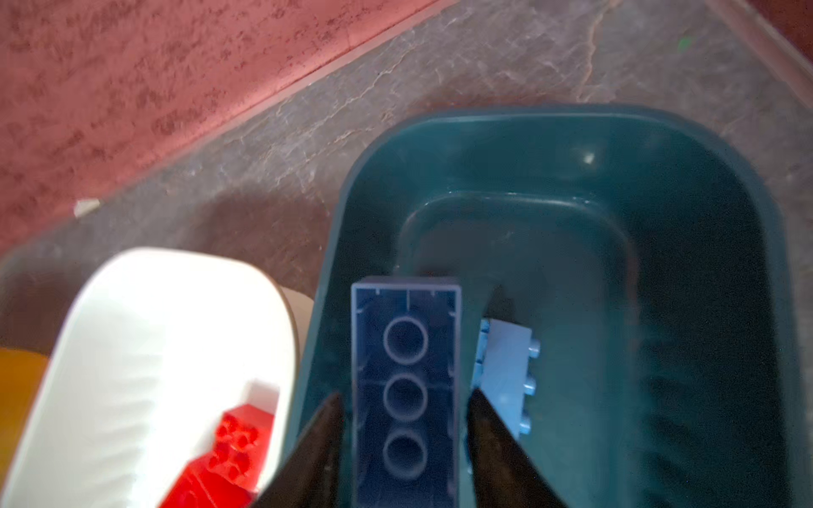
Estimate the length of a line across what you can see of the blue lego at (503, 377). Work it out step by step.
Actual size ≈ 2.8 cm
Endpoints: (473, 374), (536, 382)
Size in pixels = √((536 - 473)² + (382 - 374)²) = 64 px
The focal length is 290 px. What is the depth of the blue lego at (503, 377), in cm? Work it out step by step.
Depth = focal length · actual size / size in pixels = 290 · 2.8 / 64 = 12.7 cm
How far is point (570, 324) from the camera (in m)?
0.155
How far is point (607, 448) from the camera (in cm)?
13.9
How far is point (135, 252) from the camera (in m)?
0.171
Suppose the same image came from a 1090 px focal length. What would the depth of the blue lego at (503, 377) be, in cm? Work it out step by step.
Depth = focal length · actual size / size in pixels = 1090 · 2.8 / 64 = 47.7 cm
